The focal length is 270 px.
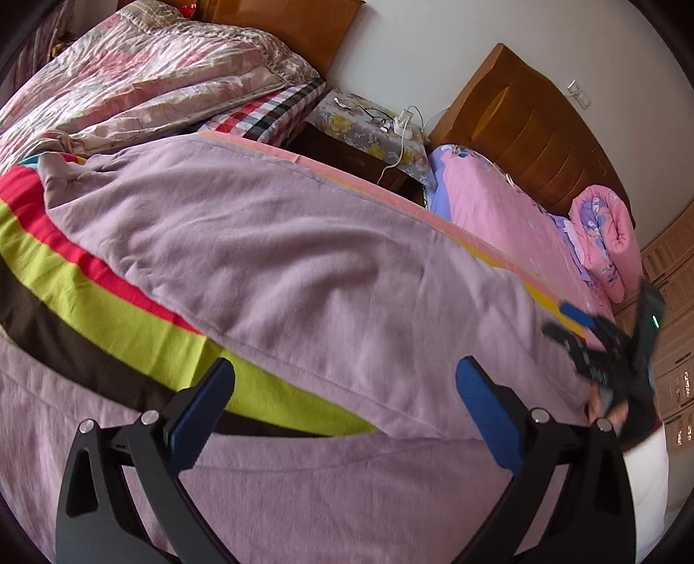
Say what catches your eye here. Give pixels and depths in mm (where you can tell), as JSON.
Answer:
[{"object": "rolled pink quilt", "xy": [607, 243]}, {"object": "mauve pants", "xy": [278, 260], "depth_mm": 204}]

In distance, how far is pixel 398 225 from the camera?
289 mm

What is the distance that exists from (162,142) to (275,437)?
1.093ft

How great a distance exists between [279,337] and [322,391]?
47 mm

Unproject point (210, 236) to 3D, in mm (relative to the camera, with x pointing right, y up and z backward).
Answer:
(-107, 39, -190)

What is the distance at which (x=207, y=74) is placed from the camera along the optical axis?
56.2 centimetres

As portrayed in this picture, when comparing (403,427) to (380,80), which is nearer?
(403,427)

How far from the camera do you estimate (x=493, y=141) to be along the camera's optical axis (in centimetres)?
102.3

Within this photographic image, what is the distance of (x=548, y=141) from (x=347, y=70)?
108.3 cm

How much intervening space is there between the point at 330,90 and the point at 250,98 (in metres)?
0.522

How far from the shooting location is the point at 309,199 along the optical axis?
249mm

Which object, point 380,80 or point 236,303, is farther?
point 380,80

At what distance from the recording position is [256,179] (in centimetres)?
24.0

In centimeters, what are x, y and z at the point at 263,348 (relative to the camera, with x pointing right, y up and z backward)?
(-5.5, -4.1, -17.2)

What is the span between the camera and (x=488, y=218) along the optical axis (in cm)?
75.1

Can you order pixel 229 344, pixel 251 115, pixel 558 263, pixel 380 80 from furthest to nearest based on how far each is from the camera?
pixel 380 80 > pixel 558 263 > pixel 251 115 > pixel 229 344

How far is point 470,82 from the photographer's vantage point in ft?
2.968

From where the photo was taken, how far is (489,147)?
1052mm
